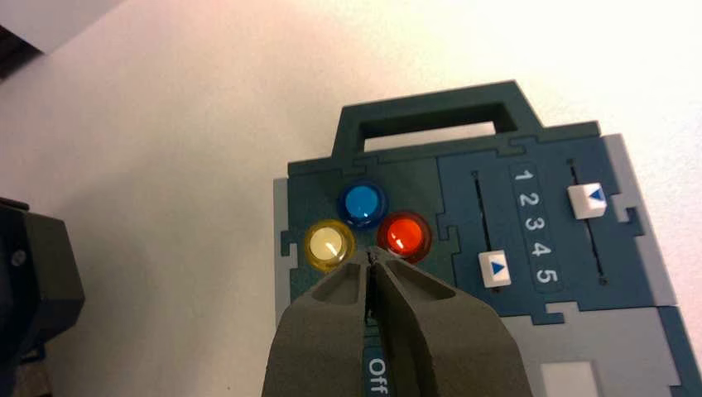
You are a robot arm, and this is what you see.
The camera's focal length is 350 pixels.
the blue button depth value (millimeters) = 215
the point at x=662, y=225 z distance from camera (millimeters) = 267
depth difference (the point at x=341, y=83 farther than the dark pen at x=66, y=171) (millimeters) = Not in the image
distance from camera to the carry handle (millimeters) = 241
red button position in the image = x=404, y=236
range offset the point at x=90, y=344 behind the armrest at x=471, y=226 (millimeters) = No armrest visible
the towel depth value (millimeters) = Can't see any towel
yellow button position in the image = x=329, y=245
